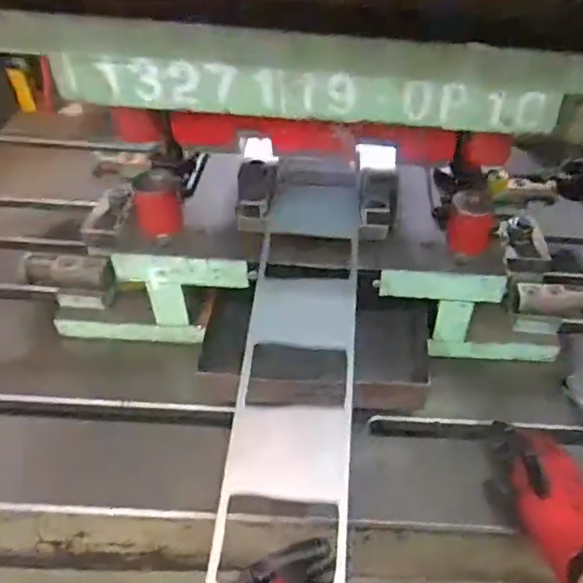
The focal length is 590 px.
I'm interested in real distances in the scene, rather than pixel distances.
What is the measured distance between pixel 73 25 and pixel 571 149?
2.696 feet

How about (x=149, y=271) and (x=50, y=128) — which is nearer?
(x=149, y=271)

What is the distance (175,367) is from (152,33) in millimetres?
384

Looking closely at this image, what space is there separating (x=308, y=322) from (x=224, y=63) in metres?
0.232

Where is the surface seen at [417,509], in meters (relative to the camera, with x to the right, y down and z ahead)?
(0.144, 0.249, 0.646)

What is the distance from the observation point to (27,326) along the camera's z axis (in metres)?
0.814

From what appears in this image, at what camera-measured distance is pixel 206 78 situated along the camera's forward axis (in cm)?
52.5

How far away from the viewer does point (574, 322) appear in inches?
28.30

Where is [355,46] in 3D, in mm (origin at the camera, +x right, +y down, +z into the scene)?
(55, -202, 489)

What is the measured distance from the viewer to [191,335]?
753 mm

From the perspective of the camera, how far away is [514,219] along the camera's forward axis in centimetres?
78.4

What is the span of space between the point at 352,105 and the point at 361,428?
1.177ft

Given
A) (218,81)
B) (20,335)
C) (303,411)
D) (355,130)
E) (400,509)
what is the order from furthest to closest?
(20,335) > (400,509) > (355,130) > (218,81) > (303,411)

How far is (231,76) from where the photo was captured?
51.4cm

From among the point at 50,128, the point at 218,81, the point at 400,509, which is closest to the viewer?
the point at 218,81

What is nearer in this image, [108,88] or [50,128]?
[108,88]

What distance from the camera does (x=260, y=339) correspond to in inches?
20.89

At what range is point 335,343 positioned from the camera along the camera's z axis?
0.526 metres

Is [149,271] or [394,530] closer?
[394,530]

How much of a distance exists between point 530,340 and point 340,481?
39.5 cm

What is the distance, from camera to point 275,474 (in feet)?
1.494

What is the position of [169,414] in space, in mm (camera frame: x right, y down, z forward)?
(-131, 137, 667)

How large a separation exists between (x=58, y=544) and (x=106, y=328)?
0.248 m
